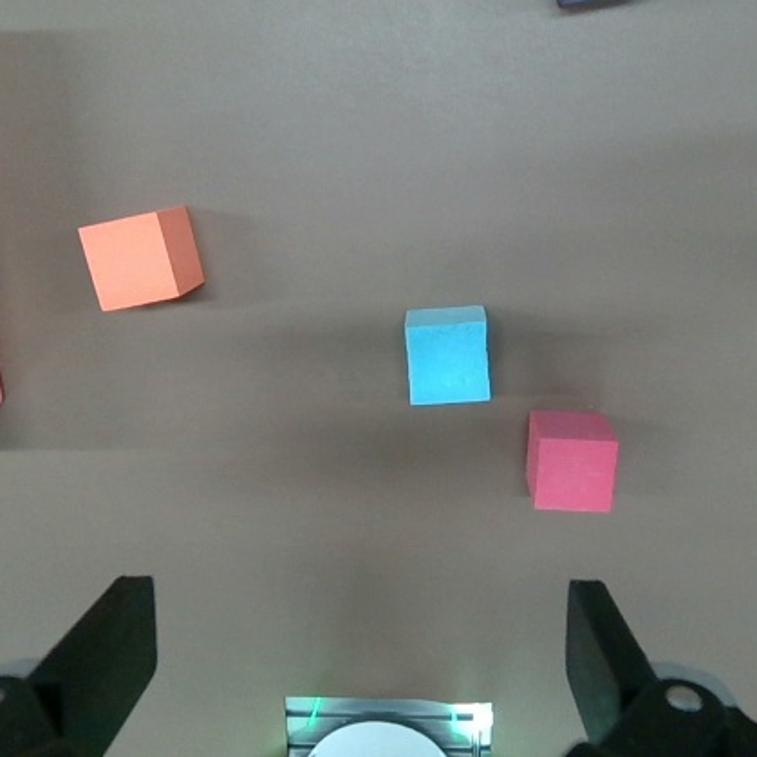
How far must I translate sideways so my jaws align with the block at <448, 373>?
right 3.9 cm
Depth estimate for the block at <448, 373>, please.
50.8 cm
